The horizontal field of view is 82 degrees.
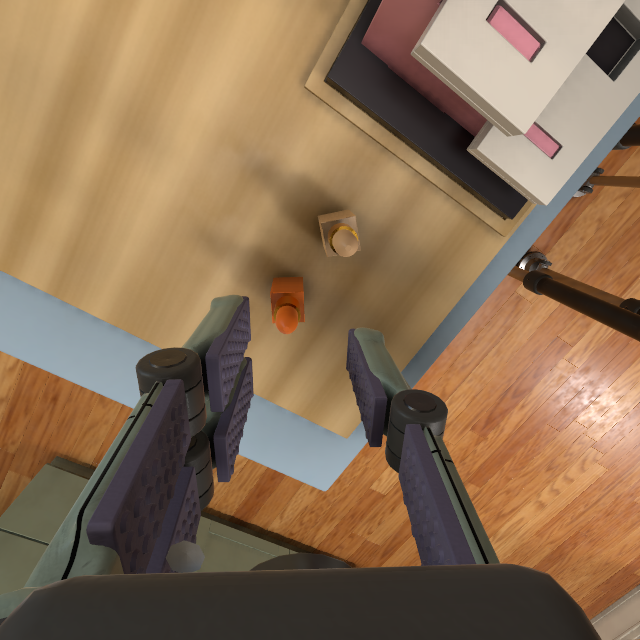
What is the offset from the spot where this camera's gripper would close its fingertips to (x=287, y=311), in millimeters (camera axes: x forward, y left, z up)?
(69, 11, 23)

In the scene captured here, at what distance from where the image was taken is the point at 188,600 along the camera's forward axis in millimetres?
19

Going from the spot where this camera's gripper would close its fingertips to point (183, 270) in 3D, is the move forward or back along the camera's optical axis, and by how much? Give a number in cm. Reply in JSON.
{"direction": "forward", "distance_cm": 11.4}

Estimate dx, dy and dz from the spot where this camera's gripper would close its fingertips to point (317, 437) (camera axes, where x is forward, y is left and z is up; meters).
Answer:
(0.186, -0.005, -0.084)

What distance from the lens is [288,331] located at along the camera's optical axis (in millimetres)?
195

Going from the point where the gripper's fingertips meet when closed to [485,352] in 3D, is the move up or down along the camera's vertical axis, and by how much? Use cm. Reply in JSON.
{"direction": "down", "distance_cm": 9.6}

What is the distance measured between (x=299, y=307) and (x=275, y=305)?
0.015 metres

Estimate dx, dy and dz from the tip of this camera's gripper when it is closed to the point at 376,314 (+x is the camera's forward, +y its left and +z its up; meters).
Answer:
(0.134, -0.048, 0.022)

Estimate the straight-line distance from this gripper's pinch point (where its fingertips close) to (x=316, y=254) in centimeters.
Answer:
13.1

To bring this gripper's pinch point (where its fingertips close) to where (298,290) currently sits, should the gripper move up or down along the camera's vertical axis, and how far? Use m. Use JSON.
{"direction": "up", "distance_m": 0.036}

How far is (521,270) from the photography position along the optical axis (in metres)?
0.816

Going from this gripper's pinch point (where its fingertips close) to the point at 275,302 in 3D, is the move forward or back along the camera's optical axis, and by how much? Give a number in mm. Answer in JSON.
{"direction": "forward", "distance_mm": 90}

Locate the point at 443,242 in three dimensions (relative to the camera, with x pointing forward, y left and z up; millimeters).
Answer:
(248, -84, 53)

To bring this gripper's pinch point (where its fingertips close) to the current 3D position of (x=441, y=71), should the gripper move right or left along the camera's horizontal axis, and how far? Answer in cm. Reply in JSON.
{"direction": "right", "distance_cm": 4.9}

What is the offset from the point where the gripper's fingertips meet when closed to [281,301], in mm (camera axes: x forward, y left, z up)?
(82, 15, 29)

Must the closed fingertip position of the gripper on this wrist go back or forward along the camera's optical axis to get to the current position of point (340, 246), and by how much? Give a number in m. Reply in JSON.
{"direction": "forward", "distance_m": 0.050}

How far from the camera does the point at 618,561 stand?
1.784 metres

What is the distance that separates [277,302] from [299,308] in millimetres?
14

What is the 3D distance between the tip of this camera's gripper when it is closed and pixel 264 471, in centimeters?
144.9

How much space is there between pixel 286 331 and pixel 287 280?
0.058 metres
